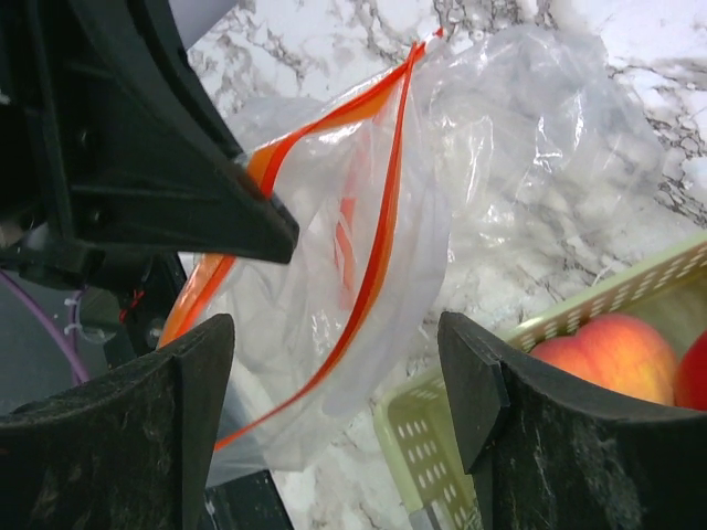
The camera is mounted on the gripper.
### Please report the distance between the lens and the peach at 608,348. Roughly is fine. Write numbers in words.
Two hundred twenty-nine millimetres.

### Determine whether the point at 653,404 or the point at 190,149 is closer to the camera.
The point at 653,404.

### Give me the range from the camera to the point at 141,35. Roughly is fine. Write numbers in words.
One hundred forty millimetres.

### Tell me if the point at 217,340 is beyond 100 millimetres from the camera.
Yes.

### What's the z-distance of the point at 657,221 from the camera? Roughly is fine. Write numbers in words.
Three hundred one millimetres.

